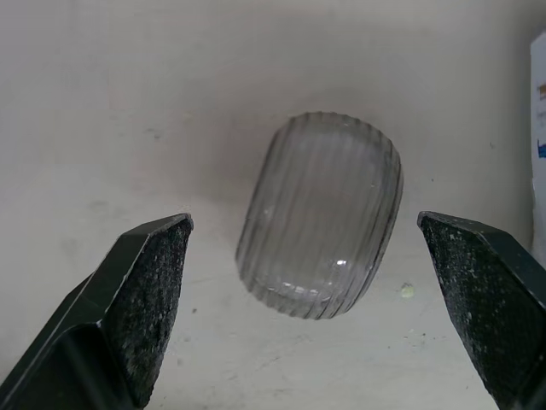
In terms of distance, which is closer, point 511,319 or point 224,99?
point 511,319

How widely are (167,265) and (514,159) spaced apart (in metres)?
0.13

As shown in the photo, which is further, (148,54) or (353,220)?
(148,54)

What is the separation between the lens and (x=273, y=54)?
4.90 inches

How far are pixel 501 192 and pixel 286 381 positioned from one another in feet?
0.36

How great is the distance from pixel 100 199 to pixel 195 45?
0.07 metres

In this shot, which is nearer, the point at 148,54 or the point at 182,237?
the point at 182,237

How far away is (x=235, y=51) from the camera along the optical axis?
12.5 cm

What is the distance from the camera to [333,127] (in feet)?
0.33

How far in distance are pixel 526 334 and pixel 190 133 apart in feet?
0.37

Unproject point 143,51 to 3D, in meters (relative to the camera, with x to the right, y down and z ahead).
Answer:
(-0.050, -0.059, 0.126)

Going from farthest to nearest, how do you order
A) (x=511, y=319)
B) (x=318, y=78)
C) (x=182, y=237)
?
(x=318, y=78)
(x=182, y=237)
(x=511, y=319)

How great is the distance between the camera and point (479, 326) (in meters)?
0.07

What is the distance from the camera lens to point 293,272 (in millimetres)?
97

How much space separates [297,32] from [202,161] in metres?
0.06

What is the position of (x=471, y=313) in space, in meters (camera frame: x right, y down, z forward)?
(0.046, 0.025, 0.076)

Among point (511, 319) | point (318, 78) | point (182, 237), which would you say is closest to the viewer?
point (511, 319)

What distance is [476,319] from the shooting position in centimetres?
7.4

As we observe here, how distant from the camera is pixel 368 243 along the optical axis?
9.9 centimetres

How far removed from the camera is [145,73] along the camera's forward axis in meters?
0.13

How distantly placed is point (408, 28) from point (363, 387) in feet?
0.45

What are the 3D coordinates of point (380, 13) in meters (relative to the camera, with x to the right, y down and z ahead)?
(0.040, -0.071, 0.123)

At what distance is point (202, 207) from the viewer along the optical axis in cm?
12.4
